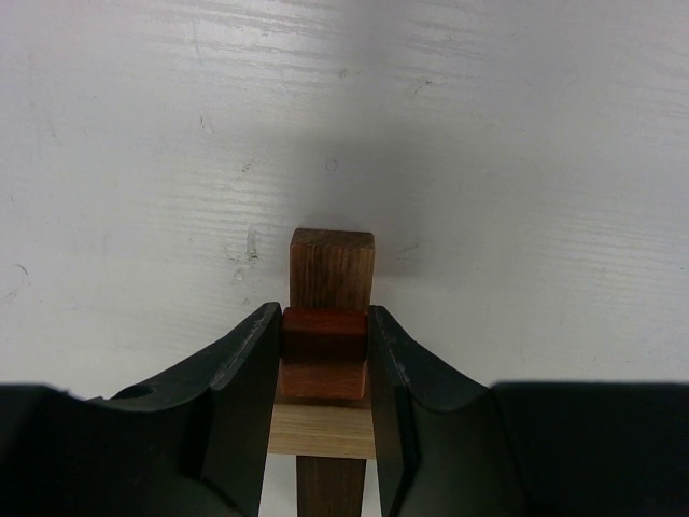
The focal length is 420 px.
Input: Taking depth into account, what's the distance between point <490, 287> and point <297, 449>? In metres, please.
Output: About 0.099 metres
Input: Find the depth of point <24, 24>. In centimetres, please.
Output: About 12.9 centimetres
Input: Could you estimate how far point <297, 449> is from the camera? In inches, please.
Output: About 6.4 inches
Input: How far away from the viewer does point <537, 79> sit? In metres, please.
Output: About 0.131 metres
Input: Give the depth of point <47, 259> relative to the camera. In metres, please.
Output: About 0.167 metres
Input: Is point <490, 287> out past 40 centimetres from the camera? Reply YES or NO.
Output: NO
